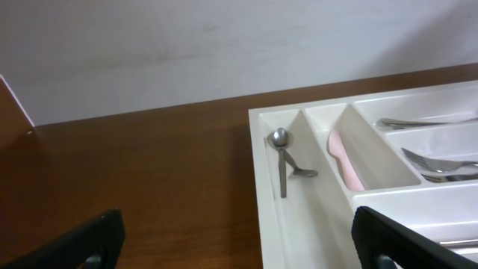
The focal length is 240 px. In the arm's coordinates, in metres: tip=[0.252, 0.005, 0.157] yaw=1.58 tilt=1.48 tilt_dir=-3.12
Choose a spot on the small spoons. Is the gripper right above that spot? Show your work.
Small spoons: at (283, 160)
Where the gripper would land: below the picture
Offset right in the picture ≈ 0.049 m
Offset up in the picture ≈ 0.247 m
Picture right, in the arm's axes = (cos(yaw), sin(yaw)) = (cos(1.58), sin(1.58)) = (-0.009, 1.000)
Picture up, in the arm's axes = (-sin(yaw), cos(yaw)) = (-1.000, -0.009)
Move = offset right × picture right + offset up × picture up = 0.049 × (-0.009, 1.000) + 0.247 × (-1.000, -0.009) = (-0.247, 0.047) m
Goal = tip + move = (0.252, 0.005) + (-0.247, 0.047) = (0.005, 0.052) m
Distance to move = √((-0.247)² + 0.047²) = 0.251 m
Lined up (within 0.02 m)? 0.251 ≥ 0.02, so no
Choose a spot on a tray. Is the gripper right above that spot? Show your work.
Tray: at (261, 172)
Where the gripper would land: below the picture
Offset right in the picture ≈ 0.013 m
Offset up in the picture ≈ 0.172 m
Picture right, in the arm's axes = (cos(yaw), sin(yaw)) = (cos(1.58), sin(1.58)) = (-0.009, 1.000)
Picture up, in the arm's axes = (-sin(yaw), cos(yaw)) = (-1.000, -0.009)
Move = offset right × picture right + offset up × picture up = 0.013 × (-0.009, 1.000) + 0.172 × (-1.000, -0.009) = (-0.172, 0.011) m
Goal = tip + move = (0.252, 0.005) + (-0.172, 0.011) = (0.080, 0.016) m
Distance to move = √((-0.172)² + 0.011²) = 0.172 m
Lined up (within 0.02 m)? 0.172 ≥ 0.02, so no
